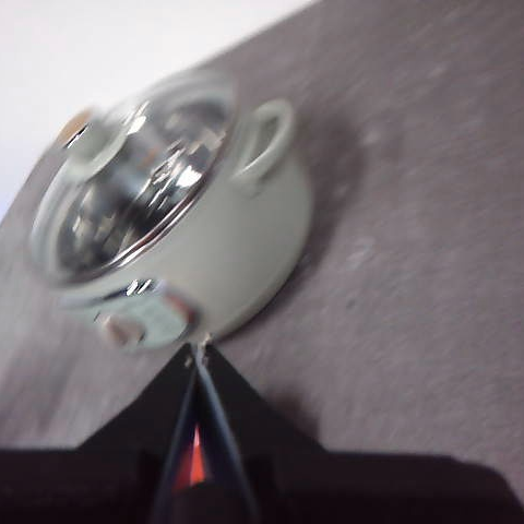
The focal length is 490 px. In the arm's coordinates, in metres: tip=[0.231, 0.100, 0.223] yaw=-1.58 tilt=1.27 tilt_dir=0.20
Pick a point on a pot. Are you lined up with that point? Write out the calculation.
Pot: at (173, 218)
Going straight down, the gripper lands: below the picture
Offset right in the picture ≈ -0.067 m
Offset up in the picture ≈ 0.185 m
Picture right, in the arm's axes = (cos(yaw), sin(yaw)) = (cos(-1.58), sin(-1.58)) = (-0.009, -1.000)
Picture up, in the arm's axes = (-sin(yaw), cos(yaw)) = (1.000, -0.009)
Move = offset right * picture right + offset up * picture up = -0.067 * (-0.009, -1.000) + 0.185 * (1.000, -0.009) = (0.186, 0.065) m
Goal = tip + move = (0.231, 0.100) + (0.186, 0.065) = (0.417, 0.165) m
Distance to move = sqrt(0.186^2 + 0.065^2) = 0.197 m
Lined up (within 0.02 m)? 0.197 >= 0.02, so no
